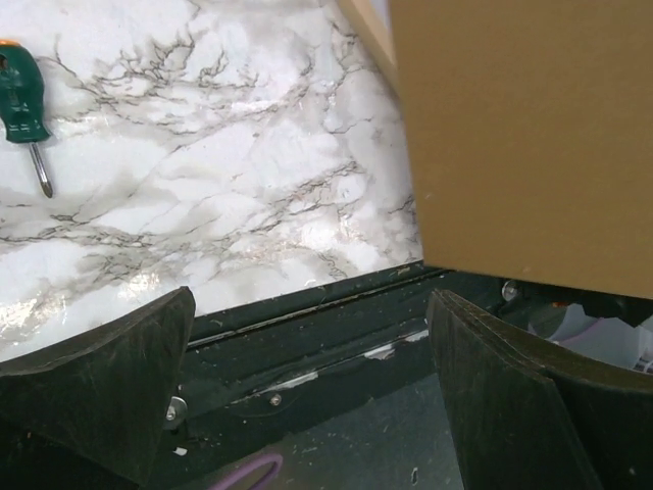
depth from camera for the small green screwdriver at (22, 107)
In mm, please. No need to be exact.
253
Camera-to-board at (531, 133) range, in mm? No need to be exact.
276
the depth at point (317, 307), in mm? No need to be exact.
408
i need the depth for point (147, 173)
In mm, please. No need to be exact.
315
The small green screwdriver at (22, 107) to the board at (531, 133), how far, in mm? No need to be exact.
338
